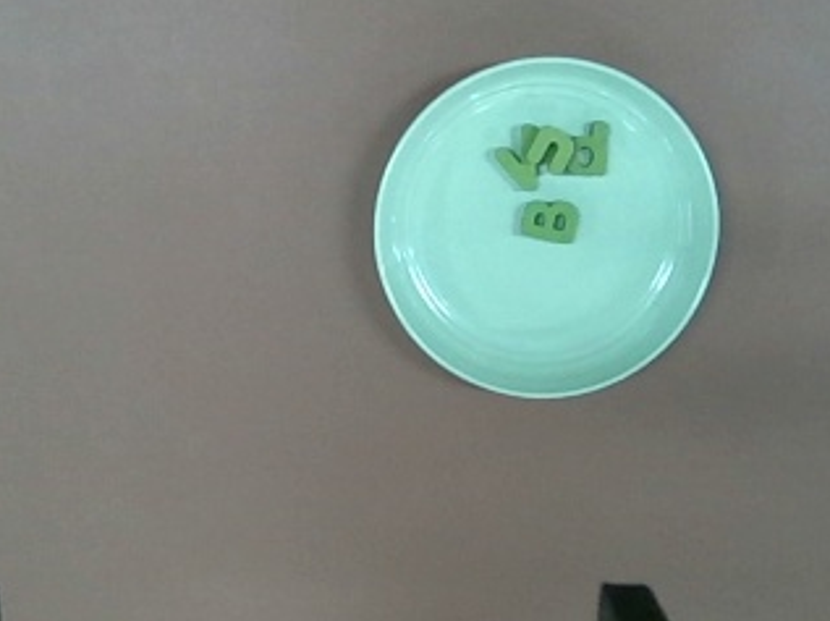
Distance of the green plate at 530,318 from the lens (millimeters)?
Answer: 619 mm.
Could you tell me the width of the green plate at 530,318 (millimeters)?
Answer: 200 mm.
